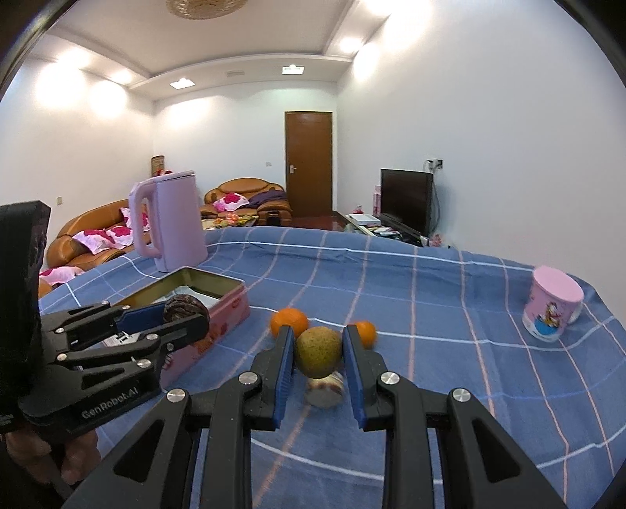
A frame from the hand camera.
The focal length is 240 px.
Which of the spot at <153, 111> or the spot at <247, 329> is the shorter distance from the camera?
the spot at <247, 329>

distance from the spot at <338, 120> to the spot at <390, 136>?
2.24 metres

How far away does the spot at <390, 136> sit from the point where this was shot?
2.05 metres

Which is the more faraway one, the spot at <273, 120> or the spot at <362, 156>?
the spot at <273, 120>

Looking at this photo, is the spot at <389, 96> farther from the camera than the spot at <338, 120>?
nope

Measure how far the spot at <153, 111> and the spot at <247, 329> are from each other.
5.18 metres

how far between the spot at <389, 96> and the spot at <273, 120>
2.51 metres

